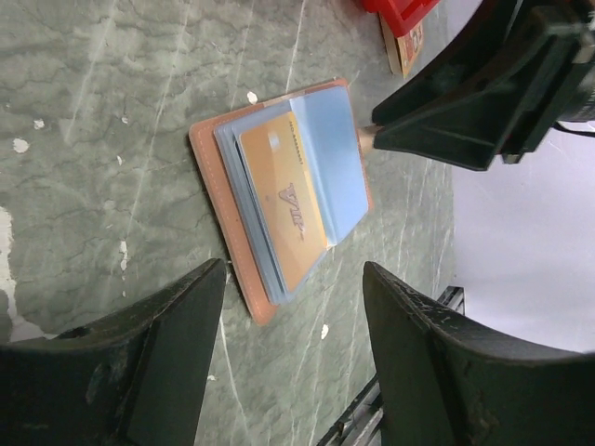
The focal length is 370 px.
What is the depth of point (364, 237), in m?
0.309
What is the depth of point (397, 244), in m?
0.374
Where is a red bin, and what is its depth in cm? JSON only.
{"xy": [402, 14], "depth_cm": 28.6}
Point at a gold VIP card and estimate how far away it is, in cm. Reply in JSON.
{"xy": [273, 148], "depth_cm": 18.2}
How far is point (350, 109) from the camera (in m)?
0.262
